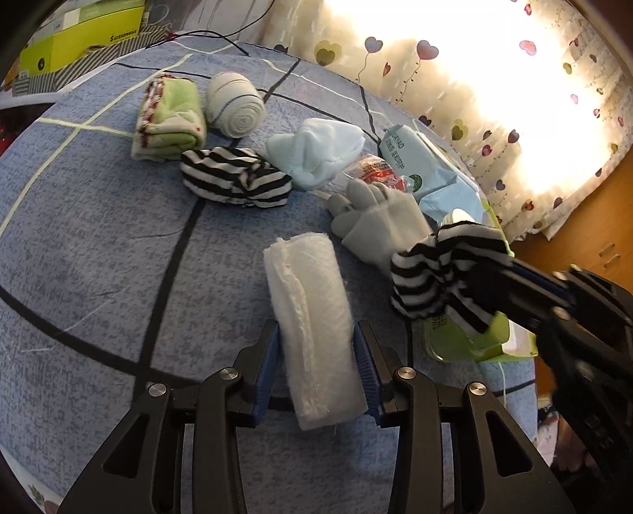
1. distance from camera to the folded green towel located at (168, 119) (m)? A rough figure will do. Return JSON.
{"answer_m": 0.12}
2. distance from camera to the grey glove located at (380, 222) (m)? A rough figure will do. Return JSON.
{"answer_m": 0.15}
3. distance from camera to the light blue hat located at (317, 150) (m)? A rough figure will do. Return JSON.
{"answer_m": 0.16}
